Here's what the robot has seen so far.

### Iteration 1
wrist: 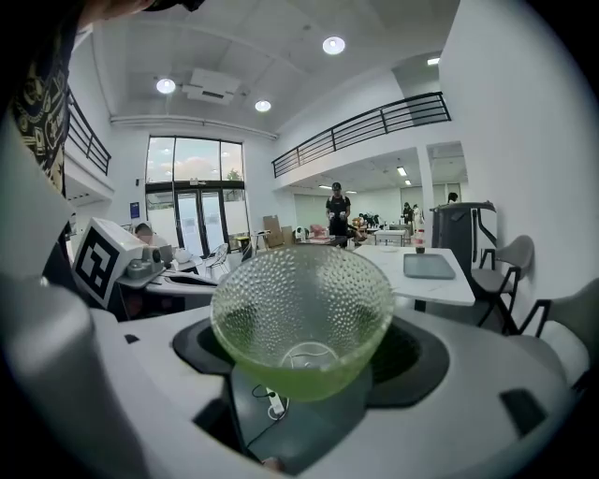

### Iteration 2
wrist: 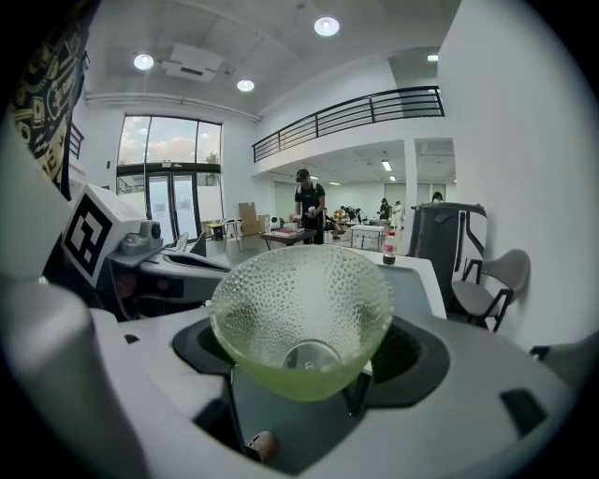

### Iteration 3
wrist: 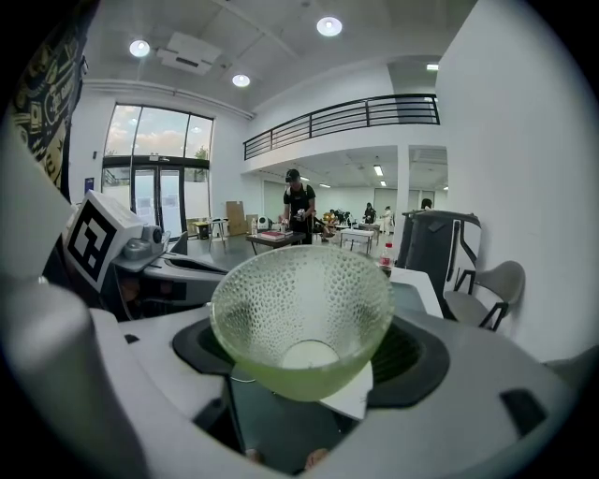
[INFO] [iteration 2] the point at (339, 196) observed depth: 6.73 meters
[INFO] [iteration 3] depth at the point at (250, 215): 5.62 meters
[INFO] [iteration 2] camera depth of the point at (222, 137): 4.16 meters
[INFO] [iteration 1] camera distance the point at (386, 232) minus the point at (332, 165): -0.58 meters
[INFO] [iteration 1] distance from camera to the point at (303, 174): 4.62 meters
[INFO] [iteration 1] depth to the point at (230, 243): 5.02 meters
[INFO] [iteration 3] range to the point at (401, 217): 2.39 meters
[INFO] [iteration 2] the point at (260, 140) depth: 4.67 meters
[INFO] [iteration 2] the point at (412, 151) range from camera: 2.04 meters
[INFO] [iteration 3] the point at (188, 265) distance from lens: 0.15 meters
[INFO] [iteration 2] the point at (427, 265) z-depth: 0.56 meters
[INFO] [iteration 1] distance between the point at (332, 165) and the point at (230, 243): 4.46 meters
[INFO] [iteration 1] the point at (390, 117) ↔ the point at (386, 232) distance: 2.86 meters
